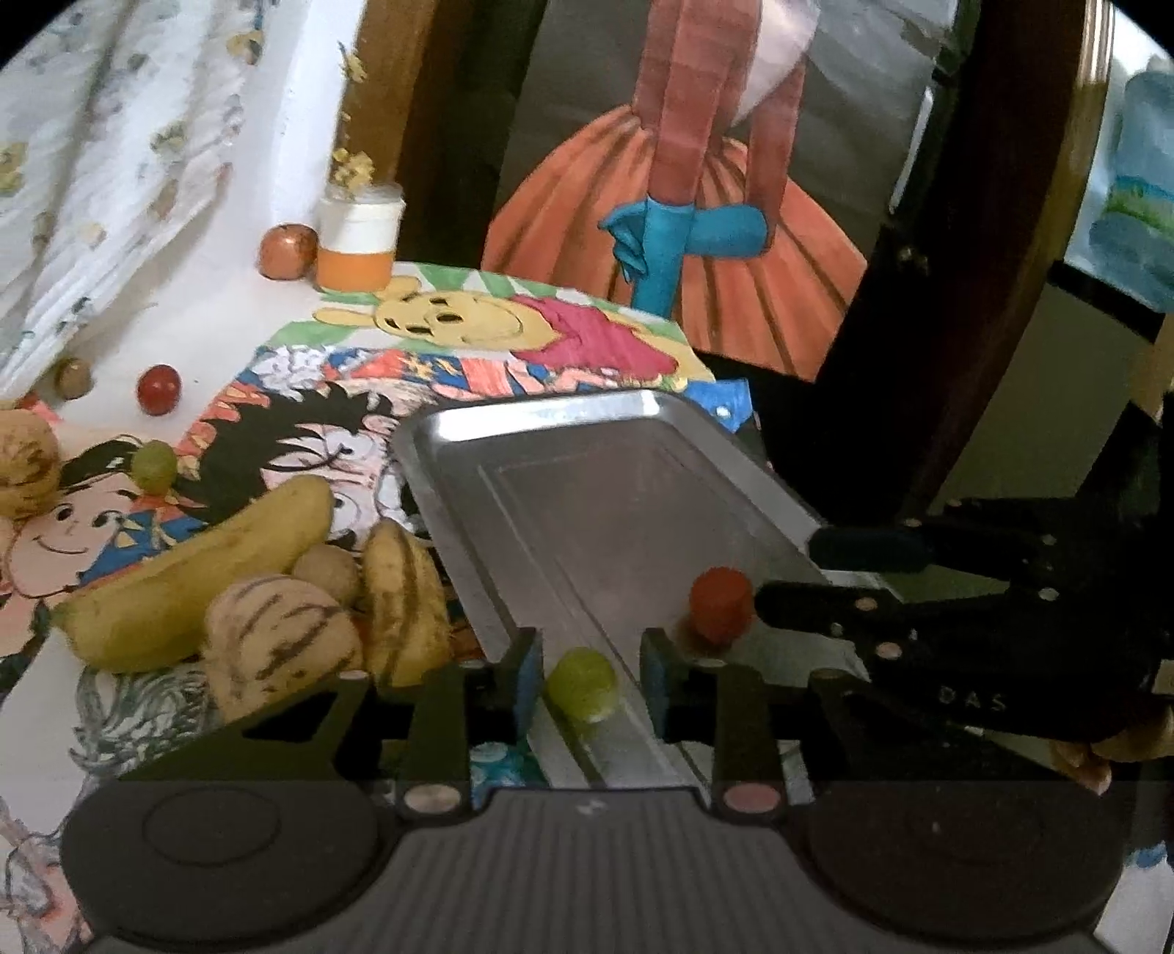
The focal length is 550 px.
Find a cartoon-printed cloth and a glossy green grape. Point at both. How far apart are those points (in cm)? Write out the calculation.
Cartoon-printed cloth: at (453, 366), depth ≈ 35.7 cm
Glossy green grape: at (583, 682), depth ≈ 17.5 cm
Offset in the image plane ≈ 18.1 cm
Depth offset = 35.7 - 17.5 = 18.2 cm
Total distance = √(offset in the image plane² + depth offset²) = √(18.1² + 18.2²) = 25.7 cm
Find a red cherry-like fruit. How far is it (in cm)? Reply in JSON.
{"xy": [159, 387], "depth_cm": 24.0}
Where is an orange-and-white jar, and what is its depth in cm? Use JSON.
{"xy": [360, 244], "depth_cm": 42.3}
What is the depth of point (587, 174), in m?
0.66
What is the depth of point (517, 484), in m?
0.28
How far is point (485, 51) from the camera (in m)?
0.54
